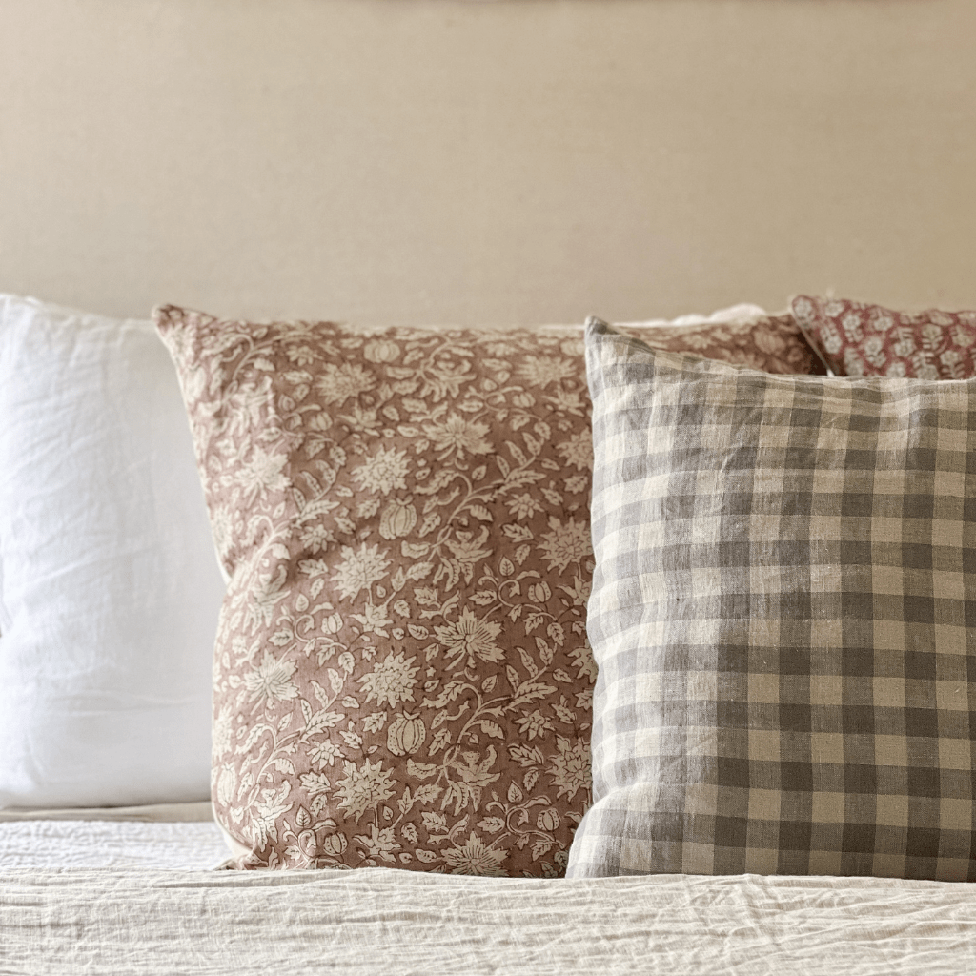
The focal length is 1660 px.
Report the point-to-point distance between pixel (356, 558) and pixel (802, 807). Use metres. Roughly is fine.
0.5m
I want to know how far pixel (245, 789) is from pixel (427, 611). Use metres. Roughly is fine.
0.2m
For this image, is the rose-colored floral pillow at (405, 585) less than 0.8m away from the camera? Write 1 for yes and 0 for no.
0
